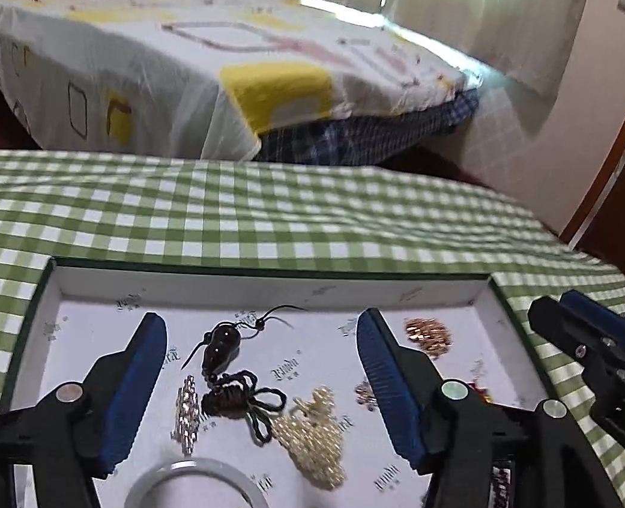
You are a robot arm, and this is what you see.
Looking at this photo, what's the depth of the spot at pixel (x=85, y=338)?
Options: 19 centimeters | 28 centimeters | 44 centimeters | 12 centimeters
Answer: 19 centimeters
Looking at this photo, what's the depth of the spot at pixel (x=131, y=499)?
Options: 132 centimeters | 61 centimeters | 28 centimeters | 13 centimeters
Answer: 13 centimeters
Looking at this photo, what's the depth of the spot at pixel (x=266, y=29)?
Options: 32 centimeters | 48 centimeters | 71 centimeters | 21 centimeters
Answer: 71 centimeters
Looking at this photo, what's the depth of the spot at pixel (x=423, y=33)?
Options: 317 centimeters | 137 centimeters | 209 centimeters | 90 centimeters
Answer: 137 centimeters
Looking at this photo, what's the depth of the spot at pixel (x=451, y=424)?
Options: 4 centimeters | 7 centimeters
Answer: 7 centimeters
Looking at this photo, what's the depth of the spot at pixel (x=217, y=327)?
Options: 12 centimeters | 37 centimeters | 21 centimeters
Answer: 21 centimeters
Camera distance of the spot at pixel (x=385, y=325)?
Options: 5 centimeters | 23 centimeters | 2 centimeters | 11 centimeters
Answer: 11 centimeters
